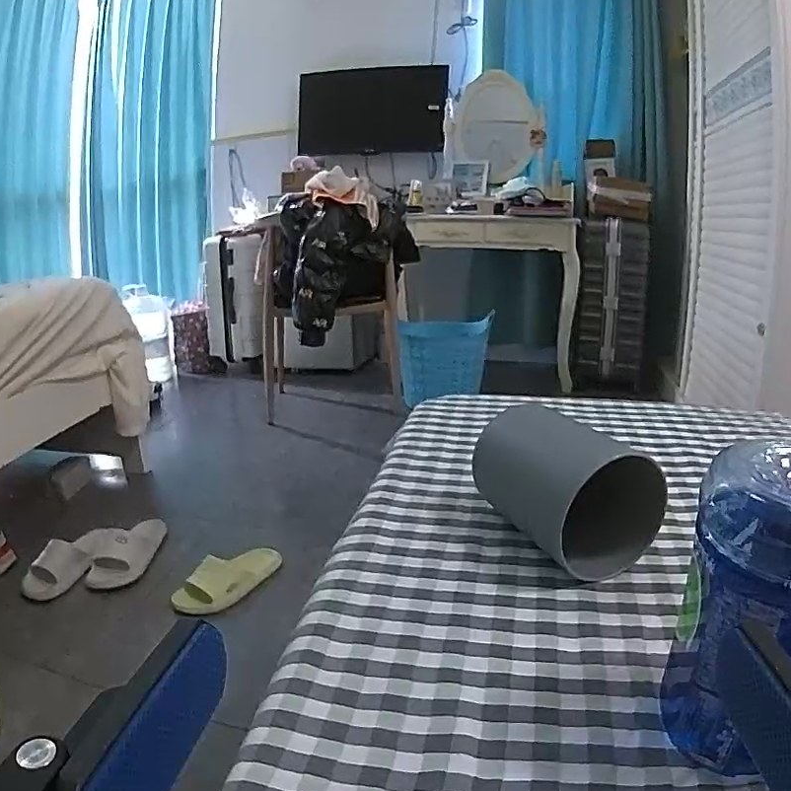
<question>Determine the length of the grey cylinder.</question>
<answer>Approximately 0.11 m</answer>
<question>Is the grey cylinder's width bigger than 0.1 m? True or false?</question>
<answer>False</answer>
<question>Where along the depth axis is the black flat-screen television, counting from the camera?</question>
<answer>Approximately 2.50 m</answer>
